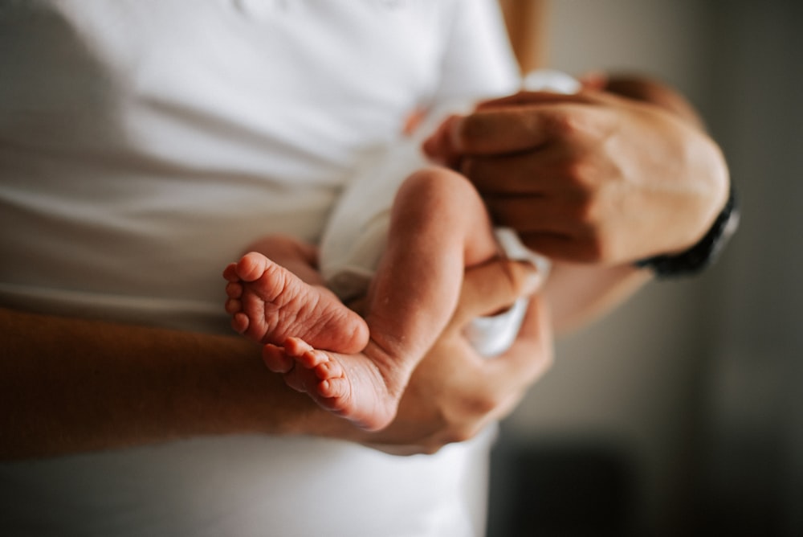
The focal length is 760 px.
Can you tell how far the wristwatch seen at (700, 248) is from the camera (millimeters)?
413 mm.
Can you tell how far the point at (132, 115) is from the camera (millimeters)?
326 mm.
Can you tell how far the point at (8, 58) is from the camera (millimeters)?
302 mm.
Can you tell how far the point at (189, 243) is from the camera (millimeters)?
348 mm.
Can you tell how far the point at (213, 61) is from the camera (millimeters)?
339 mm.
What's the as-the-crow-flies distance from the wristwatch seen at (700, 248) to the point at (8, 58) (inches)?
13.6 in.
